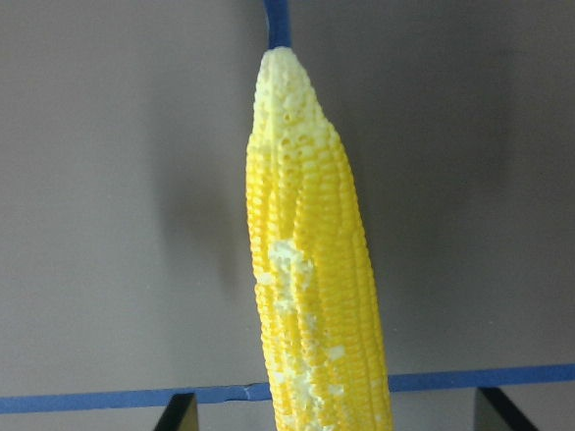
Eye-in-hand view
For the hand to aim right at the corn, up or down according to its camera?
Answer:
up
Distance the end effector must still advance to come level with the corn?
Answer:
15 millimeters
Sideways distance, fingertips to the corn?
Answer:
left 6 millimeters
